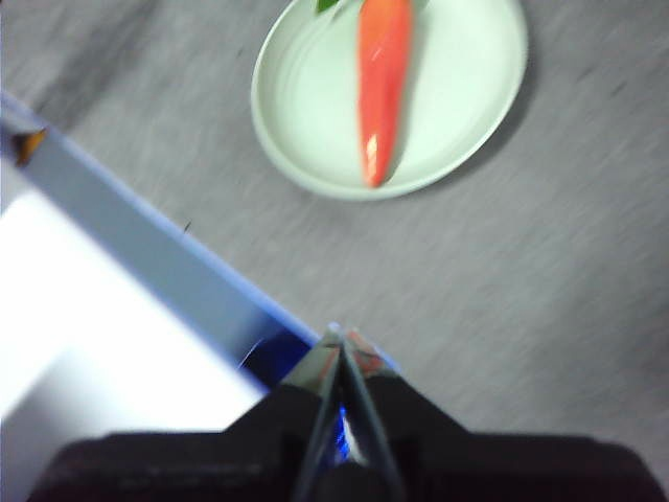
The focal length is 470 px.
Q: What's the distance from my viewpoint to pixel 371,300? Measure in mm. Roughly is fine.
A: 327 millimeters.
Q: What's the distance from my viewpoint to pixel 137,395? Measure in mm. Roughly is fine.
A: 344 millimeters.
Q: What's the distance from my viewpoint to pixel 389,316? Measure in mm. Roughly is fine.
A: 321 millimeters.
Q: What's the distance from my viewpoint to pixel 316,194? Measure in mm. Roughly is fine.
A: 361 millimeters.
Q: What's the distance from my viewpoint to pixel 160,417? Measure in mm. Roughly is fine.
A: 335 millimeters.
